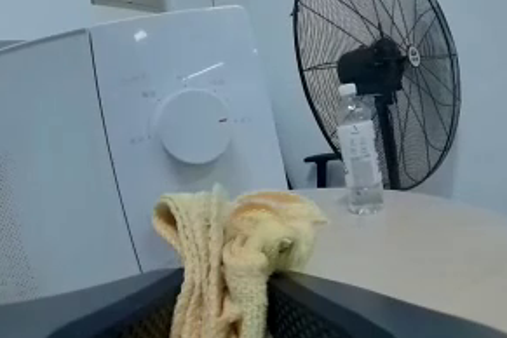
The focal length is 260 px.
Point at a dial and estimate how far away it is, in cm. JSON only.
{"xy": [192, 128], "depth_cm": 12.8}
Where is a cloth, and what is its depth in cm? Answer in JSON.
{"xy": [227, 298], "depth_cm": 8.2}
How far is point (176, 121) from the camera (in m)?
0.126
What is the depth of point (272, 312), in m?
0.083
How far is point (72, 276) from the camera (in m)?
0.126
